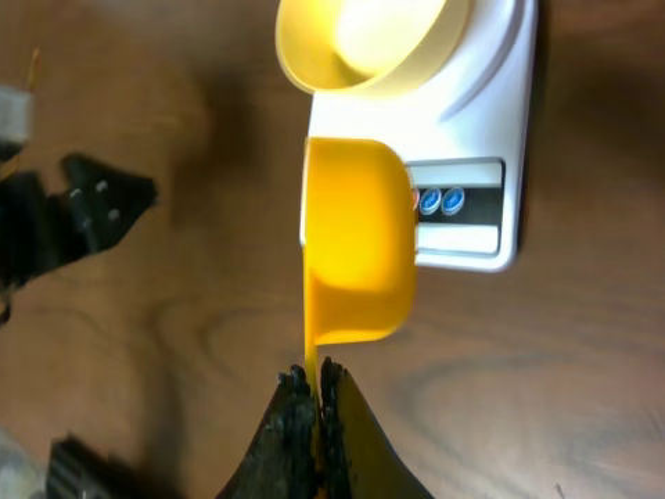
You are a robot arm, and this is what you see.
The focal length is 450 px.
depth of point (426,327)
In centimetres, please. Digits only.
28.6
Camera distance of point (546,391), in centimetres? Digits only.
24.3
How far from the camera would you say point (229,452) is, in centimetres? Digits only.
37.3
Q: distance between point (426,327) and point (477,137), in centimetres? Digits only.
11.8
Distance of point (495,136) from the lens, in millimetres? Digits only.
253
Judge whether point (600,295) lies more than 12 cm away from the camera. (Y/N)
Y
